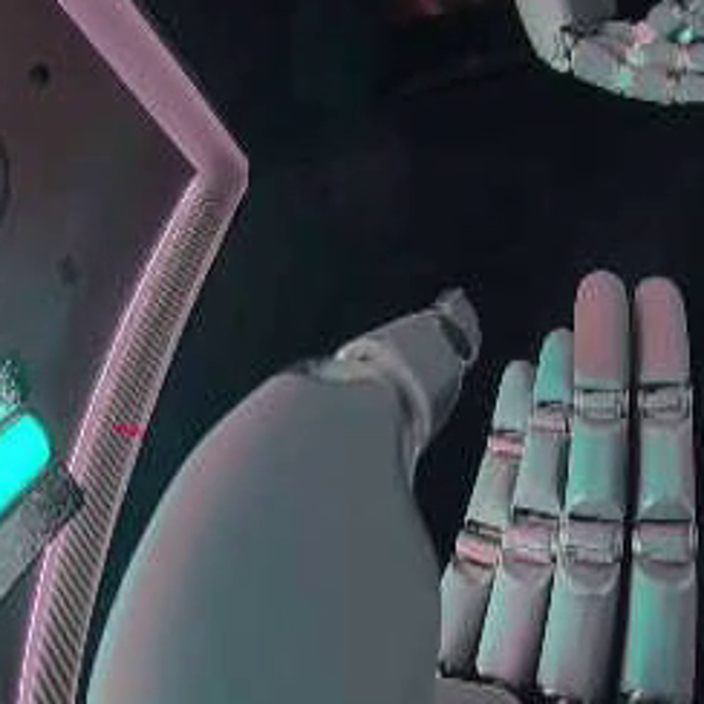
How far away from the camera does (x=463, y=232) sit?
3.332 feet

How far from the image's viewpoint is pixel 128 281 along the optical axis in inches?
59.58

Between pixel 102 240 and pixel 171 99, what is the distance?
0.699 metres

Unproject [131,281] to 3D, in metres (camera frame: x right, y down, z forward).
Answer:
(-0.926, -0.268, 1.523)

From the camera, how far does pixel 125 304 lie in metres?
1.494

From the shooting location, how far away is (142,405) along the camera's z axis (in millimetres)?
1468

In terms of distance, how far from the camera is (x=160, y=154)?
1684mm

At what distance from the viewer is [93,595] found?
3.878ft

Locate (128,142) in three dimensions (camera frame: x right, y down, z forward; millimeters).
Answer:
(-1012, -792, 1573)

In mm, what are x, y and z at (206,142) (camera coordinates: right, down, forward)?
(-739, -865, 1859)

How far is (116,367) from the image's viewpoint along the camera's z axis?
142.3 cm

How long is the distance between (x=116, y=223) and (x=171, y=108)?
57.6cm

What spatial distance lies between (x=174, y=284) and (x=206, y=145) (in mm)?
631

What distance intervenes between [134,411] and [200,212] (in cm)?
80.2

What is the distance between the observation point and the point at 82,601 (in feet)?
3.771

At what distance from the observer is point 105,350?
140.6 cm

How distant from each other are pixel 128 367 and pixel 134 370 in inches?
1.03
